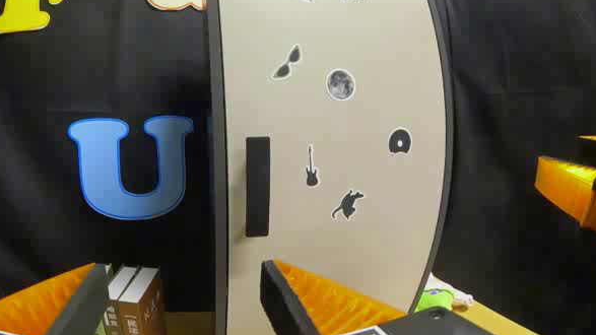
Which is nearer to us in this shot, the dark handle at (257,186) or the spot at pixel (278,296)? Reply in plain English. -> The spot at pixel (278,296) is in front.
Which is nearer to us in this shot, the spot at pixel (258,184) or the spot at pixel (402,235)? Reply in plain English. -> The spot at pixel (258,184) is in front.
Which is nearer to us in this shot, the spot at pixel (182,75) or the spot at pixel (317,230)? Reply in plain English. -> The spot at pixel (317,230) is in front.
How far does the camera sit from the spot at pixel (143,11)? Reply in plain English. -> That's 70.4 centimeters.
